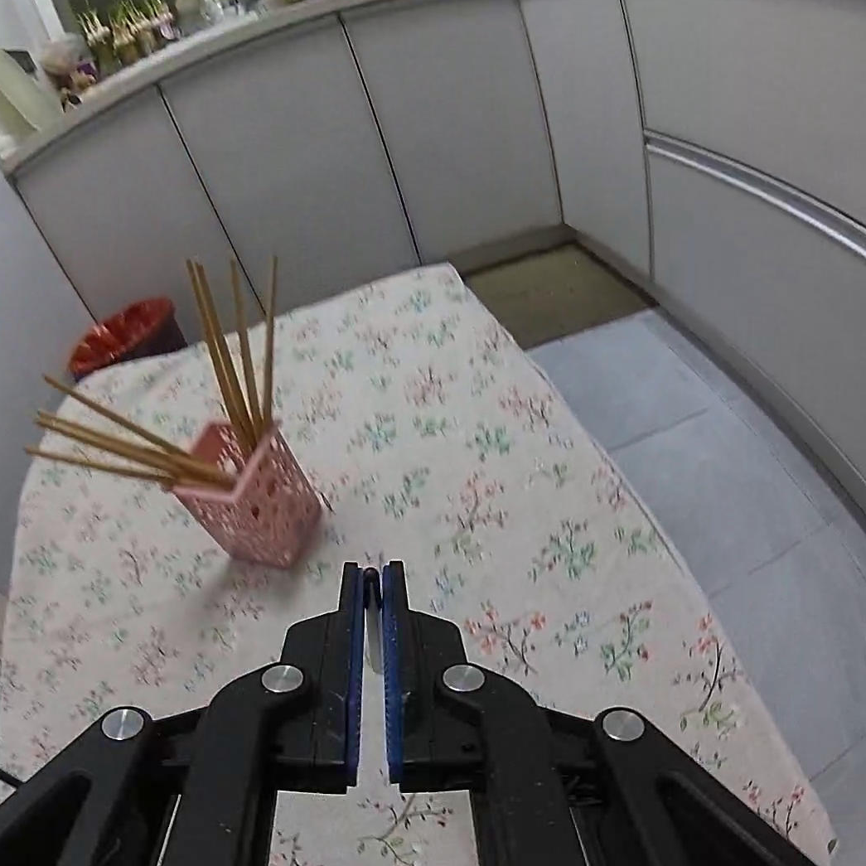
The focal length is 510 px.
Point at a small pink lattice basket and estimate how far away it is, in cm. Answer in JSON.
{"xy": [263, 520], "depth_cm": 37.2}
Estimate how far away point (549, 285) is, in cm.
114.2
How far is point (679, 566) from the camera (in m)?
0.304
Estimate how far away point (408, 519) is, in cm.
40.9
